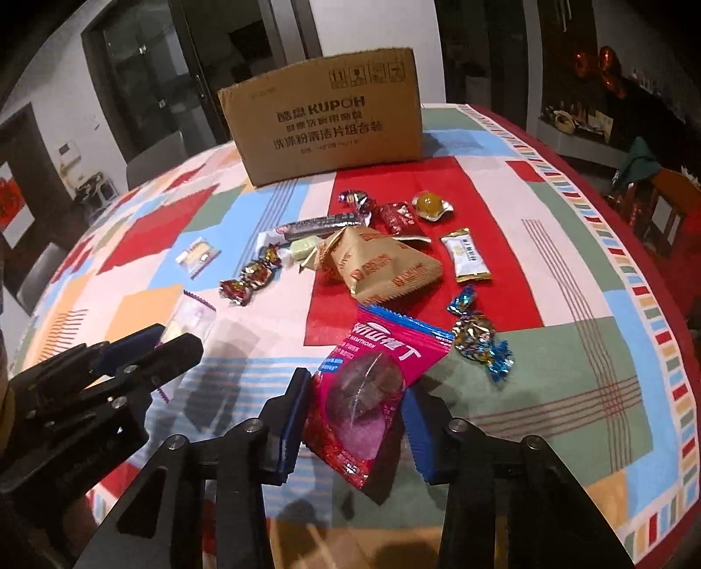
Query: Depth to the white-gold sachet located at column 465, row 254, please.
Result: roughly 18.0 centimetres
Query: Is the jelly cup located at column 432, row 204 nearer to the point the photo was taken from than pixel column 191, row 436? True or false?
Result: false
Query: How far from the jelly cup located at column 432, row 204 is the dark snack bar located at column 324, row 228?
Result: roughly 9.6 centimetres
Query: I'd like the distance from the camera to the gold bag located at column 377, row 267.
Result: roughly 15.2 centimetres
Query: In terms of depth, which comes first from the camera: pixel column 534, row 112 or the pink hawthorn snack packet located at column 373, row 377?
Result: the pink hawthorn snack packet located at column 373, row 377
